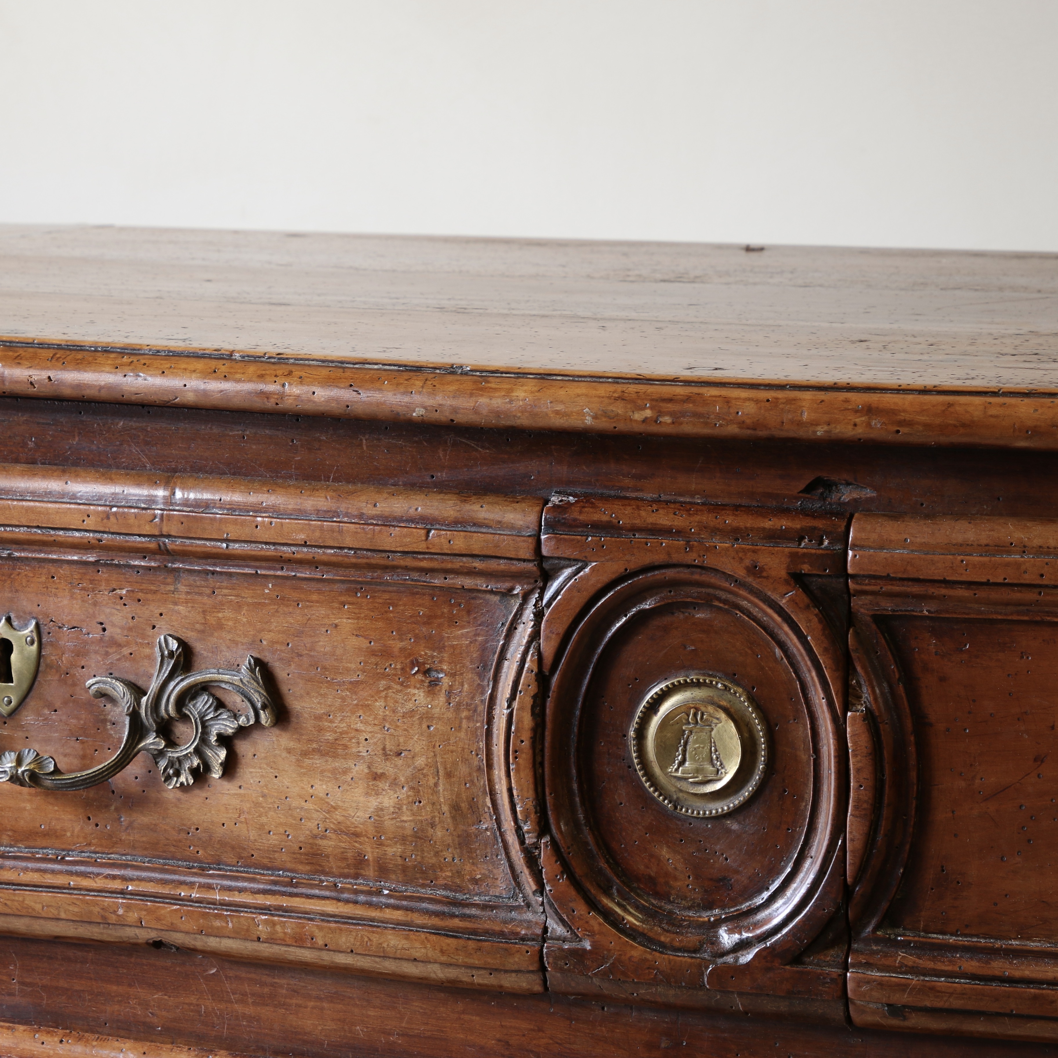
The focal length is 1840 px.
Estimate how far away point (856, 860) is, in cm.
63.0
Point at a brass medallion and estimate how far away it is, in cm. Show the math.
Pixel: (699, 745)
Edges: (673, 679), (727, 811)
Apparent size = sqrt((727 - 673)**2 + (811 - 679)**2) = 143 px
Real size ~ 4.9 cm
Distance from the camera = focal length * real size / apparent size = 1840 * 4.9 / 143 = 63.0 cm
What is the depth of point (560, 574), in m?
0.64
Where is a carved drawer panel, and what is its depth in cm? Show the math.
Pixel: (694, 751)
Edges: (686, 506), (703, 1001)
Apparent size = sqrt((703 - 686)**2 + (1001 - 506)**2) = 495 px
Real size ~ 17.3 cm
Distance from the camera = focal length * real size / apparent size = 1840 * 17.3 / 495 = 64.3 cm
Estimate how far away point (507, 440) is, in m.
0.65
